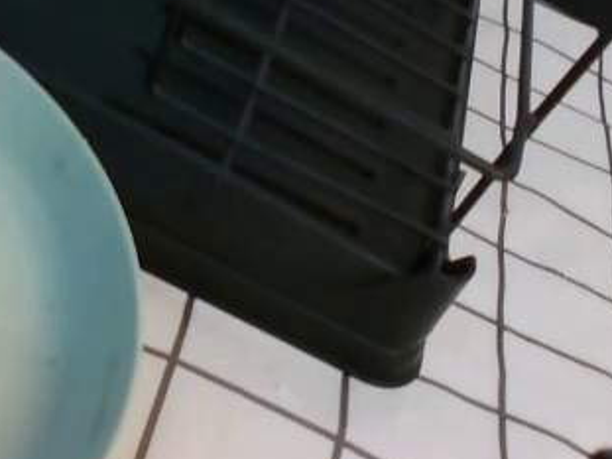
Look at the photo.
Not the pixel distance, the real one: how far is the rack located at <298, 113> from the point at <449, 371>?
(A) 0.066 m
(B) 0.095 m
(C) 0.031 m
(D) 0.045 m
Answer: B
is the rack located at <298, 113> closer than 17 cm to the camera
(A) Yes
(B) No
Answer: B
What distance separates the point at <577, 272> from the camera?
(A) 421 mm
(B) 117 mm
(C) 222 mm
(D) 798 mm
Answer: A
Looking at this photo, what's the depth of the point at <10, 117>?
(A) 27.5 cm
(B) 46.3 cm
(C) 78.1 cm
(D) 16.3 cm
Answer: A
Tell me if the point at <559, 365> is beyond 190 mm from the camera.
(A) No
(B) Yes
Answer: B
